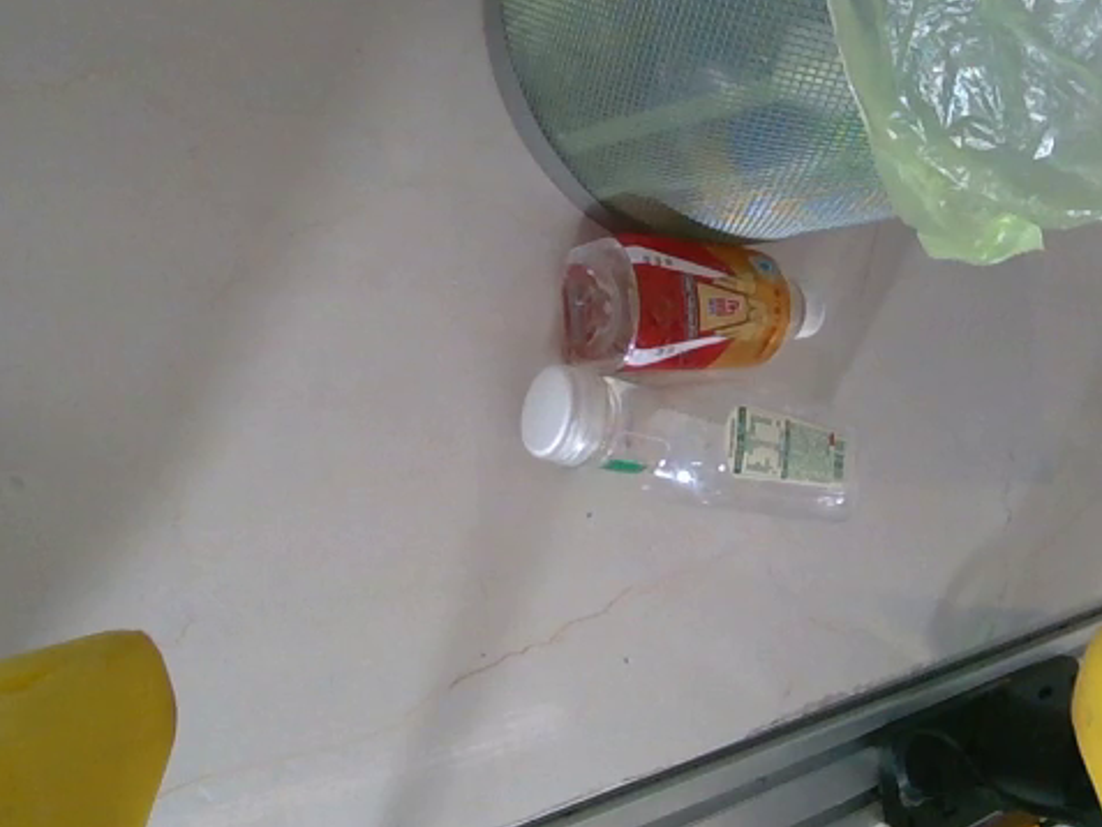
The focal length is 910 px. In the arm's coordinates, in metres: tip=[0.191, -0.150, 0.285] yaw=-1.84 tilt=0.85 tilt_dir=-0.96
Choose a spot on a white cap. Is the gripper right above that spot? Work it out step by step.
White cap: pixel (567, 407)
Where the gripper would land: (160, 553)
Offset right in the image ≈ 0.137 m
Offset up in the image ≈ 0.053 m
Image right, in the arm's axes = (cos(yaw), sin(yaw)) = (cos(-1.84), sin(-1.84)) = (-0.266, -0.964)
Image up, in the arm's axes = (-sin(yaw), cos(yaw)) = (0.964, -0.266)
Move = offset right × image right + offset up × image up = 0.137 × (-0.266, -0.964) + 0.053 × (0.964, -0.266) = (0.015, -0.146) m
New position = tip + move = (0.191, -0.150) + (0.015, -0.146) = (0.206, -0.296) m
Distance to move = √(0.015² + (-0.146)²) = 0.147 m
Lined up (within 0.02 m)? 0.147 ≥ 0.02, so no
